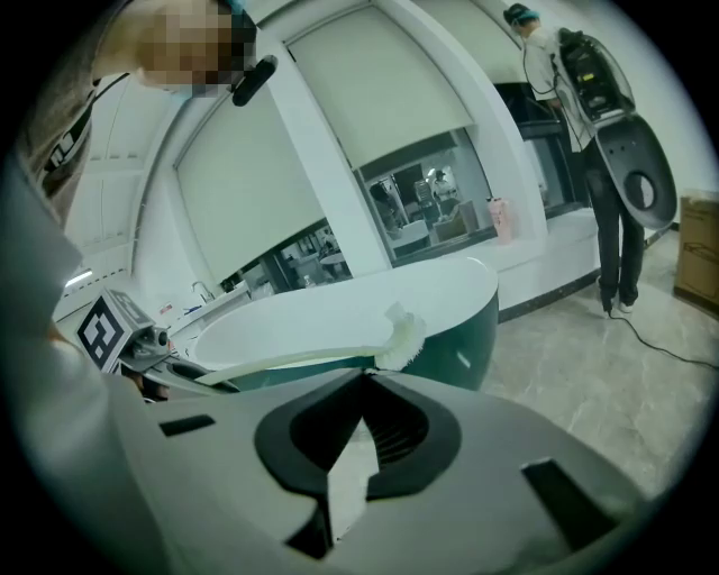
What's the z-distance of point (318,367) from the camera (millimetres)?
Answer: about 344 mm
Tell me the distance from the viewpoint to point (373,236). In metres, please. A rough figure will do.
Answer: about 0.86 m
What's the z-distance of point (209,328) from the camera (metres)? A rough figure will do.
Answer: about 0.70 m
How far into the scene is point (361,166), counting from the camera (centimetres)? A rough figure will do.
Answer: about 86 cm
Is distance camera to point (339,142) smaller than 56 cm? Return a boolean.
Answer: false
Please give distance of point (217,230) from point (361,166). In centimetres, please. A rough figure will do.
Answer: about 139 cm
